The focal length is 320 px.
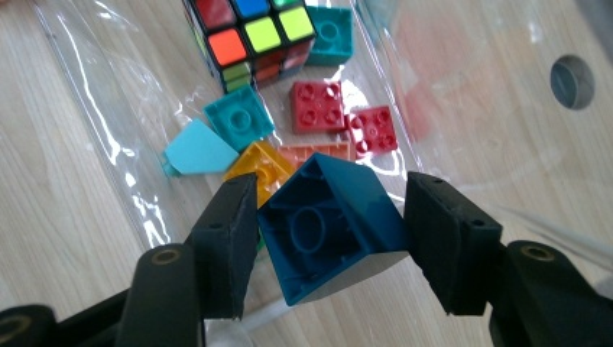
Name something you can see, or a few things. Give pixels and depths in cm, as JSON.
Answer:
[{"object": "teal brick", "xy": [239, 120], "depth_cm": 18.9}, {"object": "orange brick", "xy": [263, 168], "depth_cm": 18.4}, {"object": "puzzle cube", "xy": [249, 33], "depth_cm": 15.5}]

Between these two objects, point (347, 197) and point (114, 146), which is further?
point (114, 146)

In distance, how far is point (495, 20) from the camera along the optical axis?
257 millimetres

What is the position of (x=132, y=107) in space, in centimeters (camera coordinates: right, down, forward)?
(-10.8, -4.1, 19.5)

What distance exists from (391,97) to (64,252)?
9.27 inches

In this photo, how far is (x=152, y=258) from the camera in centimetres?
6.4

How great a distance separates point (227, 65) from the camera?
0.153 m

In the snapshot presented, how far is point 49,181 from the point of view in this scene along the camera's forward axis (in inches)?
7.24

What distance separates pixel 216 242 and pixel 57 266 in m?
0.177

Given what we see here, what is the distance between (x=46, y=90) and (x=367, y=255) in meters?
0.214

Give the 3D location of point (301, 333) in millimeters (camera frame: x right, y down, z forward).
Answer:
(-3, 108, 213)

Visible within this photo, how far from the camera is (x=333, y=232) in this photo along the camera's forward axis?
0.081 m

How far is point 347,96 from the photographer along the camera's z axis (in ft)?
0.742

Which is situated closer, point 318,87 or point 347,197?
point 347,197

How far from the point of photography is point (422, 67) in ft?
0.790

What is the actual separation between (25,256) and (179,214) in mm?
87

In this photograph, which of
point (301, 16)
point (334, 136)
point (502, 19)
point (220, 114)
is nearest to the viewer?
point (301, 16)

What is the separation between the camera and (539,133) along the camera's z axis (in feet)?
0.863
